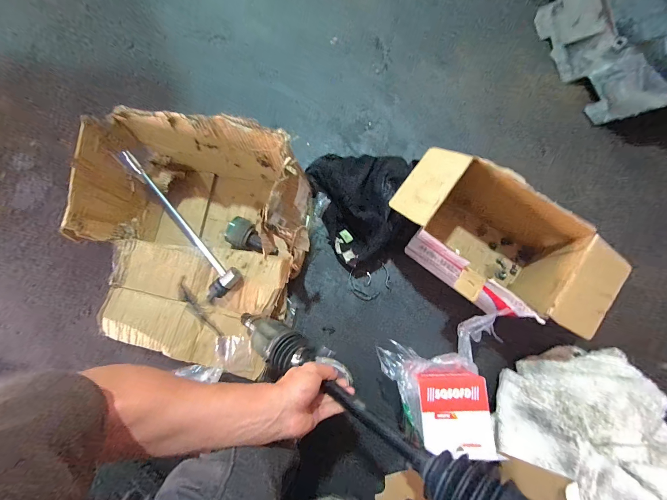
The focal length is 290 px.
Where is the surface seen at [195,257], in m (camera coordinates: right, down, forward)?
(-0.343, 0.019, 0.719)

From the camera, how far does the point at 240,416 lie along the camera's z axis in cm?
34.3

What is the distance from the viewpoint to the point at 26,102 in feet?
3.477

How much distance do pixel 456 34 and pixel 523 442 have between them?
3.676 ft

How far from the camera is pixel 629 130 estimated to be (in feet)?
2.613

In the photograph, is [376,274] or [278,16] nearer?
[376,274]

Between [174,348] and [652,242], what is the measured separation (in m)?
1.286

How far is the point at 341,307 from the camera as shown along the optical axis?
74.0 centimetres

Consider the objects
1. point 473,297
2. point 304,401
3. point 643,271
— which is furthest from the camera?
point 643,271

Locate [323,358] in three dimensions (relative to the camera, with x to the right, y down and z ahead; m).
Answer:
(-0.024, 0.252, 0.671)

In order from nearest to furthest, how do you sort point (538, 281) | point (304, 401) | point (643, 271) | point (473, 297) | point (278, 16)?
point (304, 401) → point (473, 297) → point (538, 281) → point (643, 271) → point (278, 16)

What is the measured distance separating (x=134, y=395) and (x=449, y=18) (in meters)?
1.256

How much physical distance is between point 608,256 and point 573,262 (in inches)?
2.05

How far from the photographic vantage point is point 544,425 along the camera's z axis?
0.553m

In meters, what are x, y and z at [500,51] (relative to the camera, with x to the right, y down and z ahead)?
(0.524, -0.623, 0.906)

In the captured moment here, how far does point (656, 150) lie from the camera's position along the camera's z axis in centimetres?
77.4

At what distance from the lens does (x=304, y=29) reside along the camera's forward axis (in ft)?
3.140

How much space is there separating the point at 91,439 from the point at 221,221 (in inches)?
24.95

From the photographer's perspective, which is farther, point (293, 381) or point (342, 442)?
point (342, 442)

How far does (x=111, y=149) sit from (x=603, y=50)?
4.386 ft

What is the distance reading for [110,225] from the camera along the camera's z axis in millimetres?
662

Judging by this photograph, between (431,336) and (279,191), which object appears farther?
(431,336)

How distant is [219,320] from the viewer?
29.02 inches
